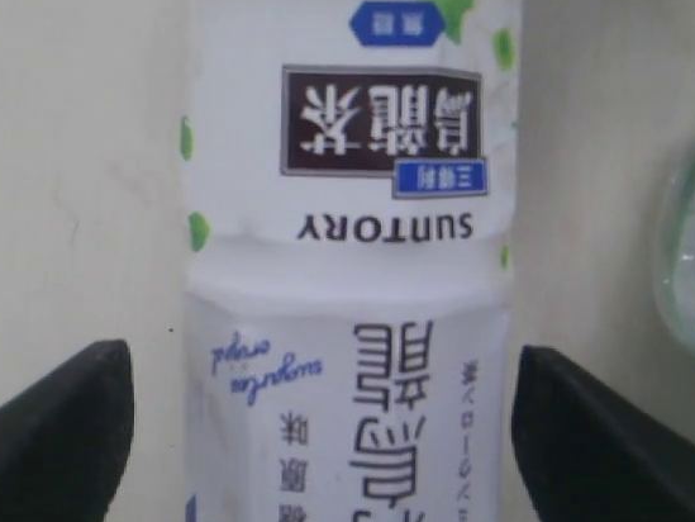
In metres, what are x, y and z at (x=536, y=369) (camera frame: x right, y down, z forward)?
(0.033, 0.019, 0.112)

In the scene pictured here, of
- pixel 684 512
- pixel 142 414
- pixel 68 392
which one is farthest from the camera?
pixel 142 414

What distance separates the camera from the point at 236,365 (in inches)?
4.12

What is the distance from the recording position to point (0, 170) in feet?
0.55

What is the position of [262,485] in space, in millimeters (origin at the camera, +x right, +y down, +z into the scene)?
(-14, 37, 107)

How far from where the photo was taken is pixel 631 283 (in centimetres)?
15.4

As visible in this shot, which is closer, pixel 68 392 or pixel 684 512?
pixel 684 512

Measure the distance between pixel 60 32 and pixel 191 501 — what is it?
4.88 inches

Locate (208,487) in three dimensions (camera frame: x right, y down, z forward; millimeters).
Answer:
(-25, 41, 116)

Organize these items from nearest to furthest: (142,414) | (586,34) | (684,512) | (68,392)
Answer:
1. (684,512)
2. (68,392)
3. (586,34)
4. (142,414)

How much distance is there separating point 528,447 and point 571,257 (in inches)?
2.23

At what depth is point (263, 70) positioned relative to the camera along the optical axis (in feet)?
0.32

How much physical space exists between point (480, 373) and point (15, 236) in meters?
0.13

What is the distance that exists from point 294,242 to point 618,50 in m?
0.10

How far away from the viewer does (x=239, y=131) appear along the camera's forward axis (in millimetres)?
100

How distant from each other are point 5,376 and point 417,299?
135 millimetres

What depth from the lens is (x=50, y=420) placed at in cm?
8.7

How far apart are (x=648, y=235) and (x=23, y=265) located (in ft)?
0.53

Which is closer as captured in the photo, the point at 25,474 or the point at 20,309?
the point at 25,474

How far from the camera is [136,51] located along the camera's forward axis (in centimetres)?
16.1

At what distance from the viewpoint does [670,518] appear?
7.5 cm

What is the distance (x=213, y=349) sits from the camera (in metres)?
0.11

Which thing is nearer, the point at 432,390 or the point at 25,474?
the point at 25,474
